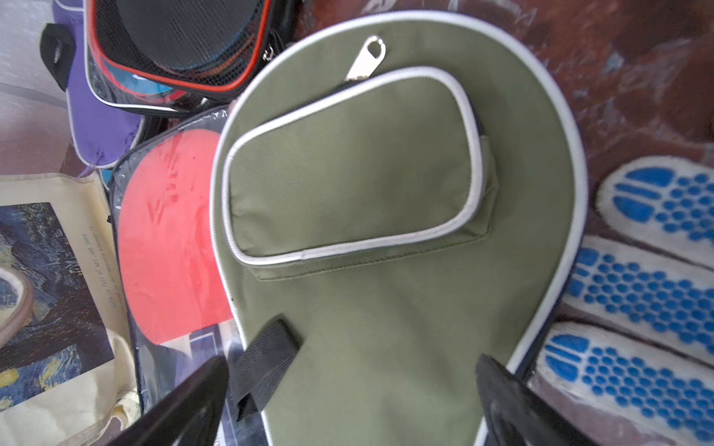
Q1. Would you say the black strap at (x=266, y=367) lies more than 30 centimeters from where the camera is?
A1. No

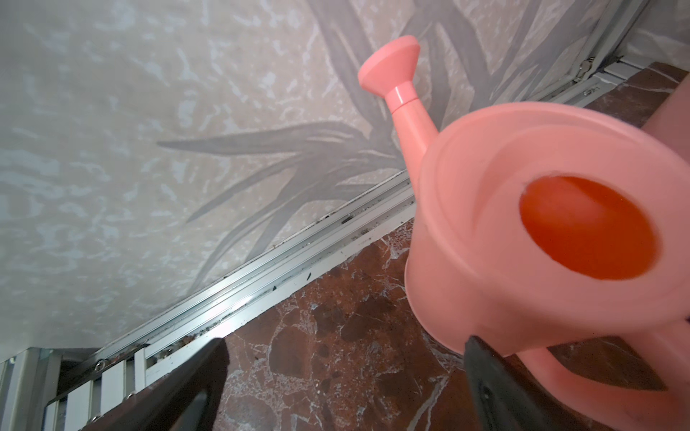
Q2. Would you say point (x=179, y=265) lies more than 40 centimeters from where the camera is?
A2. No

